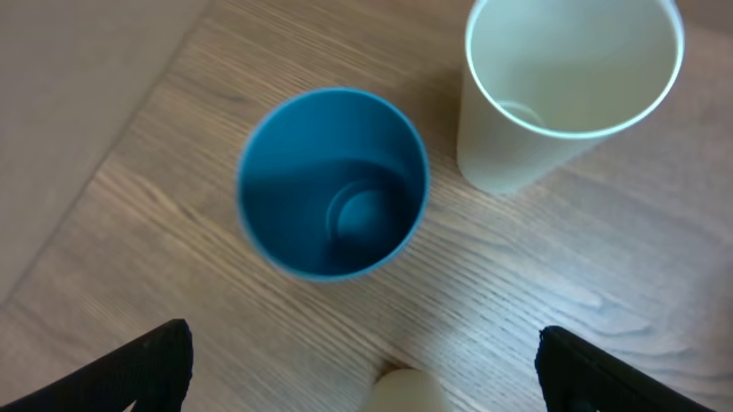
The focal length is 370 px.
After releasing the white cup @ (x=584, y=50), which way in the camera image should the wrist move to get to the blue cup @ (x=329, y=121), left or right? Left
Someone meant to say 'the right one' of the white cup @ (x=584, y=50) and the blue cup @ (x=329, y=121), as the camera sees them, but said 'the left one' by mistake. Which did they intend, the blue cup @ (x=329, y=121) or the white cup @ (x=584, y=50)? The white cup
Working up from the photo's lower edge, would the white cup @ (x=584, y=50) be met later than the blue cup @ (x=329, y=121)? Yes
